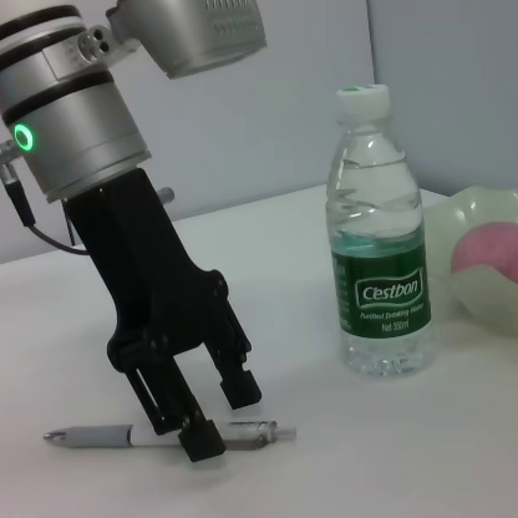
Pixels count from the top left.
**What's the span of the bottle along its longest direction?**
0.177 m

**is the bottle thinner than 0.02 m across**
nope

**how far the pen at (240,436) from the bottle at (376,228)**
0.141 m

